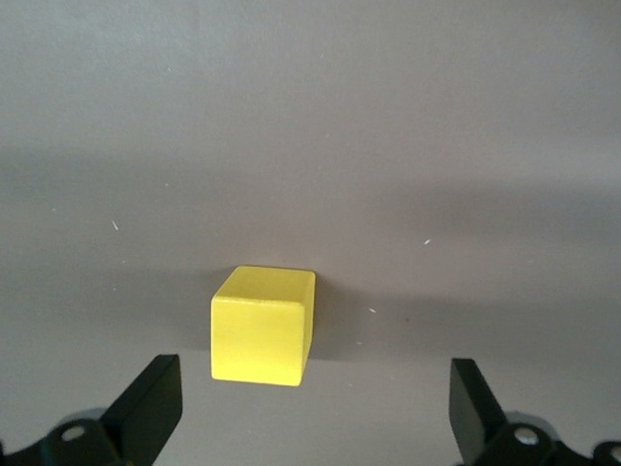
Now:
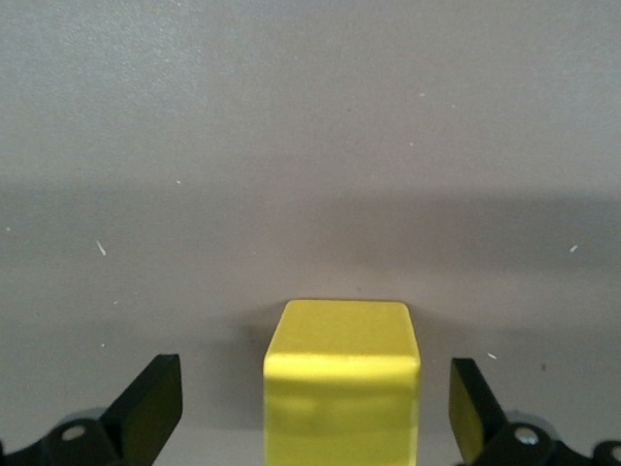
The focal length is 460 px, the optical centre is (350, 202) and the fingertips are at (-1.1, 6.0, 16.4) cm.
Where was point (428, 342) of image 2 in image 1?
[327, 300]
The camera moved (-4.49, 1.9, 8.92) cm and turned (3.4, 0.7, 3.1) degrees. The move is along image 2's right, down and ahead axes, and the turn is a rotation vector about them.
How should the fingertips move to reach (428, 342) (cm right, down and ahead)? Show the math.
In image 1: (327, 300)
Lens distortion: small
With the camera's turn undone = (327, 300) rotated by (-3.4, -0.7, -3.1) degrees = (327, 330)
Shift in x = 327 − 428 = -101 px
Pixels from centre = 327 − 350 = -23 px
Depth = (focal length × move right − pixels from centre × move ahead) / shift = (460 × (-4.49) − (-23) × 8.92) / (-101) = (-2065.4 − (-205.16)) / (-101) = -1860.24 / (-101) = 18.4 cm
Right of the camera = (x − centre x) × depth / focal length = (428 − 350) × 18.4 / 460 = 3.1 cm
Down from the camera = (y − centre y) × depth / focal length = (342 − 202) × 18.4 / 460 = 5.6 cm
From the fingertips = (right, down, depth) − fingertips = (3.1, 5.6, 18.4) − (-1.1, 6.0, 16.4) = (4.2, -0.4, 2.0) cm
Is that point where the fingertips would close? no
